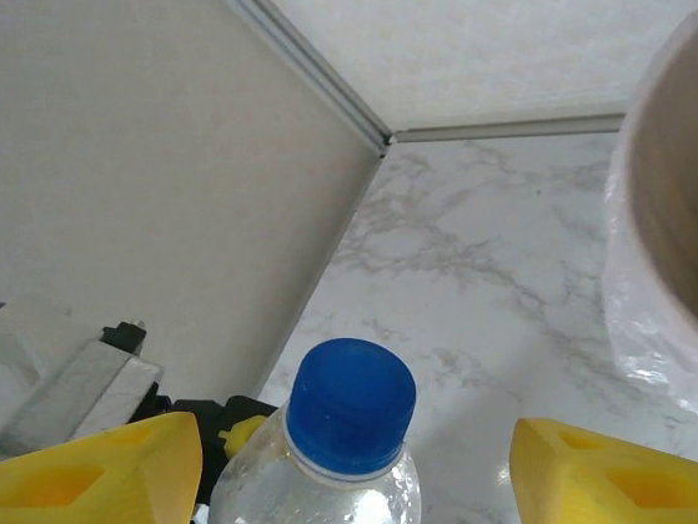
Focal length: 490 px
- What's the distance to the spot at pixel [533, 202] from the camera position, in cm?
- Roughly 62.7 cm
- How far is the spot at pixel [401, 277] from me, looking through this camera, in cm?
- Roughly 71.8 cm
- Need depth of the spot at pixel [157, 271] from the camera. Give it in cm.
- Roughly 73.7 cm
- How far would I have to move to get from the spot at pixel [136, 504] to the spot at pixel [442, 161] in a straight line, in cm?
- Roughly 76.2 cm
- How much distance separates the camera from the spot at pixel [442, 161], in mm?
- Roughly 783 mm
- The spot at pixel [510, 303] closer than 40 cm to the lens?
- No
